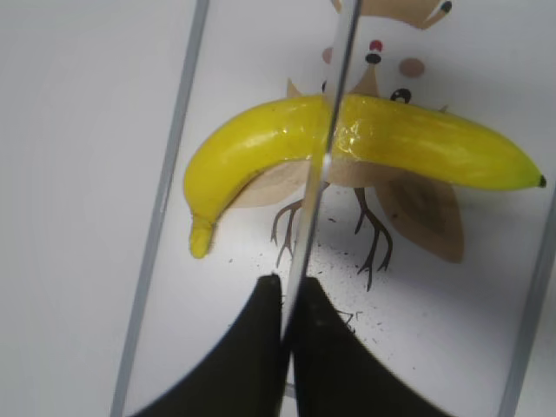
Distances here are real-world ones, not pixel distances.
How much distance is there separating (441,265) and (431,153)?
0.068 meters

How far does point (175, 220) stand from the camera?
0.856ft

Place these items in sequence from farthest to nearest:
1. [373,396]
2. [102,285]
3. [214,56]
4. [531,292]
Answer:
[102,285]
[214,56]
[531,292]
[373,396]

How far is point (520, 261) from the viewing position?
22.9 centimetres

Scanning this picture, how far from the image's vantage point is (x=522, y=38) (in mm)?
228

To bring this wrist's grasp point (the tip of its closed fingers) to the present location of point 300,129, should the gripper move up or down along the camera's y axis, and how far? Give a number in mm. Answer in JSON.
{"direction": "up", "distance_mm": 66}

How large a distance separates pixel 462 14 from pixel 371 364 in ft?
0.715

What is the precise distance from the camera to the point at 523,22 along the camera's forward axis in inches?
8.95

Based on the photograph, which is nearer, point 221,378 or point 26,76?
point 221,378

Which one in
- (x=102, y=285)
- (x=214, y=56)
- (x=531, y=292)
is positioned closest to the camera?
(x=531, y=292)

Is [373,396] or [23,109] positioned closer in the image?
[373,396]

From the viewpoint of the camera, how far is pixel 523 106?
8.99 inches

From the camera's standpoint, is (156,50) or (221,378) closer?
(221,378)

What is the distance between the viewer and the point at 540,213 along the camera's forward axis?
0.227m

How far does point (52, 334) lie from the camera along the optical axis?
285mm

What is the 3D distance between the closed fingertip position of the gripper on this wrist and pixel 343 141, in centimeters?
11.4

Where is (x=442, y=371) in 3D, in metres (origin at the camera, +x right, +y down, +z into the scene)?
(0.090, 0.097, 0.238)

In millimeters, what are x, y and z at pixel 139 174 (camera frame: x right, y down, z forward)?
(-89, -14, 269)

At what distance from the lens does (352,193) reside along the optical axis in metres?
0.241

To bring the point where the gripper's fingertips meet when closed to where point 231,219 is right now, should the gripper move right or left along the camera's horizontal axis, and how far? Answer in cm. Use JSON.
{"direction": "left", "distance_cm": 3.1}

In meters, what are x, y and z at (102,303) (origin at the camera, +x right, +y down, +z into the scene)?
(-0.114, 0.070, 0.277)

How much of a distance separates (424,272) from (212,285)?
12.3 centimetres

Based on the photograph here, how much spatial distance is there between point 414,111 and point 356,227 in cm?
7.1

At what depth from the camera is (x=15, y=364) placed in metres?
0.291

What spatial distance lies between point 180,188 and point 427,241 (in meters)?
0.148

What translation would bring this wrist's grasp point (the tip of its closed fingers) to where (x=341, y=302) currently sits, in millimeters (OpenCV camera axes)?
(33, 29, 125)

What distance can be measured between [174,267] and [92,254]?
58 millimetres
